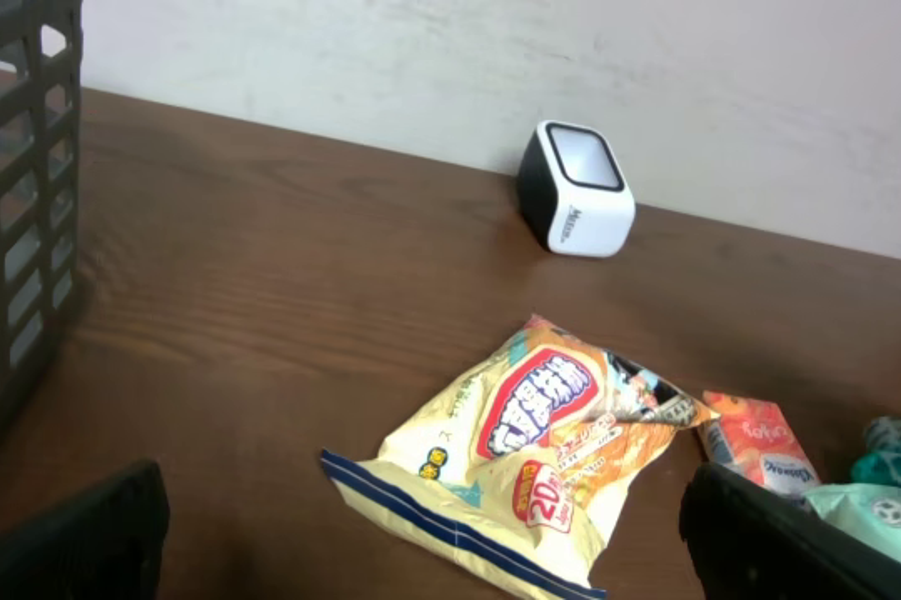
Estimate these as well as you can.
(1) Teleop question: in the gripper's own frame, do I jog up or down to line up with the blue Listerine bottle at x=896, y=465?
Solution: Down.
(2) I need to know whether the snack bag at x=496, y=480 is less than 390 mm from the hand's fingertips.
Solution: Yes.
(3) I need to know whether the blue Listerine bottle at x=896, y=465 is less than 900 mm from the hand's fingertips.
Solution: Yes.
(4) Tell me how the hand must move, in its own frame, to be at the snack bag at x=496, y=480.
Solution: Right: 36 mm, down: 115 mm, forward: 120 mm.
